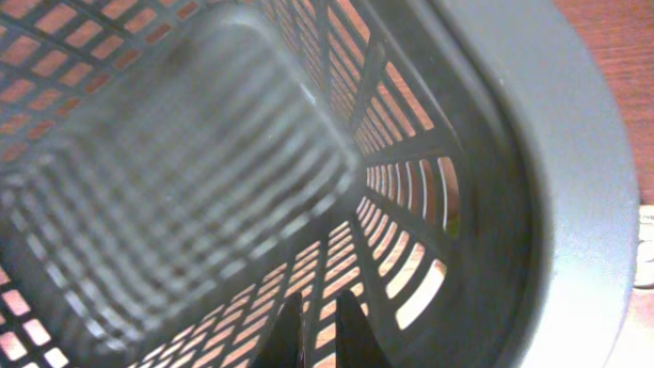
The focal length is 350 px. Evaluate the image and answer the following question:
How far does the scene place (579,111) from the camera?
2.63 inches

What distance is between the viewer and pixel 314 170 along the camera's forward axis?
329 millimetres

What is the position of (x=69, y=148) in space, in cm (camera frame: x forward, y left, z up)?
(35.2, 26.5, 3.6)

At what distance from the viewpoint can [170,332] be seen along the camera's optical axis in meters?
0.351

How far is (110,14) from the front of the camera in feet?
0.902

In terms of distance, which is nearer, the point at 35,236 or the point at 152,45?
the point at 152,45

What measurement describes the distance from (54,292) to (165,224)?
0.473ft

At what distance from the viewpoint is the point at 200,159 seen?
1.117 feet

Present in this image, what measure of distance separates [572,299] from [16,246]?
0.470 meters

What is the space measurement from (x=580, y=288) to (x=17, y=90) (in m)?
0.381

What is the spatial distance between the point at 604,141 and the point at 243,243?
311mm

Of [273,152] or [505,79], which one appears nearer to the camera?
[505,79]

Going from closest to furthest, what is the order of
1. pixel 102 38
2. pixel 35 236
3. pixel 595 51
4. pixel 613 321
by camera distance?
pixel 613 321 < pixel 102 38 < pixel 595 51 < pixel 35 236

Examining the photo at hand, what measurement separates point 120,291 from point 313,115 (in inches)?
10.59

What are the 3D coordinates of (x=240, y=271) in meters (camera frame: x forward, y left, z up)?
(0.340, 0.085, -0.086)

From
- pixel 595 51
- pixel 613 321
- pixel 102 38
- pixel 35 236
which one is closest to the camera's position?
pixel 613 321

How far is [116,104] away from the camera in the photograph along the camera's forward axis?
344 mm

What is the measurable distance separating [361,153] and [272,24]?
14.4 cm

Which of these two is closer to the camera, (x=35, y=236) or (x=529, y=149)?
(x=529, y=149)

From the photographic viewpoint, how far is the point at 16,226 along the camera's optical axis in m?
0.357

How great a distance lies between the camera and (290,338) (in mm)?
69

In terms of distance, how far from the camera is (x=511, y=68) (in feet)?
0.224

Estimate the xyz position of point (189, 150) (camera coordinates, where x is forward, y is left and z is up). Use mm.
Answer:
(341, 136, 33)
